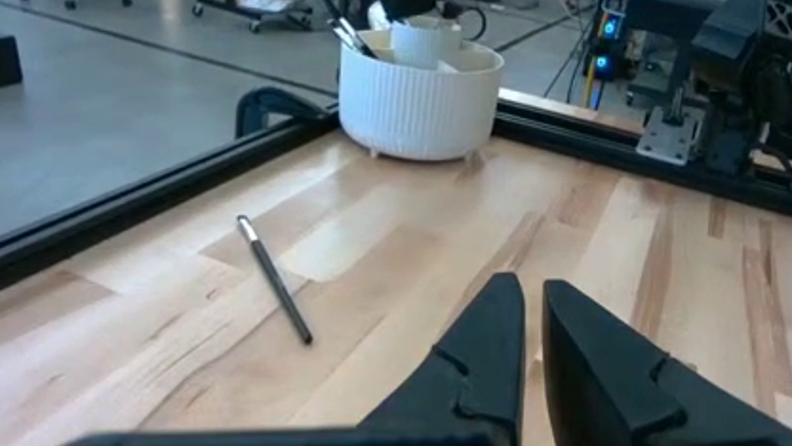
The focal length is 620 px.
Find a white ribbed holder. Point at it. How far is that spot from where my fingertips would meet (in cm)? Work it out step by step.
Where the fingertips would meet: at (540, 304), depth: about 11.0 cm
White ribbed holder: at (415, 113), depth: about 52.5 cm
Ahead = object depth - fingertip depth = 52.5 - 11.0 = 41.5 cm
Right of the fingertips: about -6.7 cm
Down from the fingertips: about -8.9 cm
Total distance = sqrt(ahead^2 + right^2 + down^2) = sqrt(41.5^2 + (-6.7)^2 + (-8.9)^2) = 43.0 cm
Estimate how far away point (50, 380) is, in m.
0.28
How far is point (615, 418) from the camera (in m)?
0.07
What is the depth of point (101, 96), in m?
2.78
